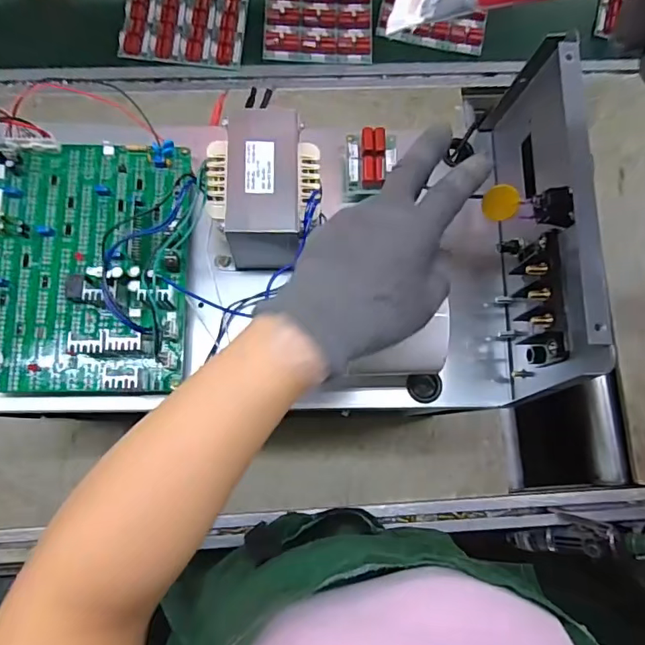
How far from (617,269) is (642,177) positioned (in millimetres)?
146

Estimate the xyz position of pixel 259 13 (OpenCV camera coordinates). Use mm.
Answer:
(-97, -477, 784)

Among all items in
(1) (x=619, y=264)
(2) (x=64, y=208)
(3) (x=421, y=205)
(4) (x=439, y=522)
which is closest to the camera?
(3) (x=421, y=205)

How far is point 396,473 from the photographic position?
0.649 meters

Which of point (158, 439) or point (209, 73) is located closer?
point (158, 439)

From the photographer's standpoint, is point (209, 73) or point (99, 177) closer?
point (99, 177)

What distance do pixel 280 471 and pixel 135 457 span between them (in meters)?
0.418

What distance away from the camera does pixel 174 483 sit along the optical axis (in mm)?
250

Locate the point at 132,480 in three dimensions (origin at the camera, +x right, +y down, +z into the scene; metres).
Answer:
(-0.096, 0.080, 0.246)

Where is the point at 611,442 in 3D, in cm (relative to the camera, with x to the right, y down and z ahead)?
(40.6, 16.9, 68.5)

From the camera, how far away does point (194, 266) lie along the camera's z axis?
17.34 inches

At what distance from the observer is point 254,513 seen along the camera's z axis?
637 mm

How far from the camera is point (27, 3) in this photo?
2.596ft

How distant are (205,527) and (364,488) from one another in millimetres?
407

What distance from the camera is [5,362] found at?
1.277ft

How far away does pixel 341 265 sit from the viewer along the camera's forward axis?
268mm

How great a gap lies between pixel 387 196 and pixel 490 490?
0.496 m

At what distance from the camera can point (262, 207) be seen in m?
0.359

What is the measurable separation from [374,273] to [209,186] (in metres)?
0.173

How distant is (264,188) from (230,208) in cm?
2.9

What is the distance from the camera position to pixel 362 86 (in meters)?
0.777

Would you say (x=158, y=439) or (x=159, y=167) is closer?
(x=158, y=439)

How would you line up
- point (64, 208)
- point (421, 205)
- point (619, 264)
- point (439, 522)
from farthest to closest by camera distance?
point (619, 264)
point (439, 522)
point (64, 208)
point (421, 205)
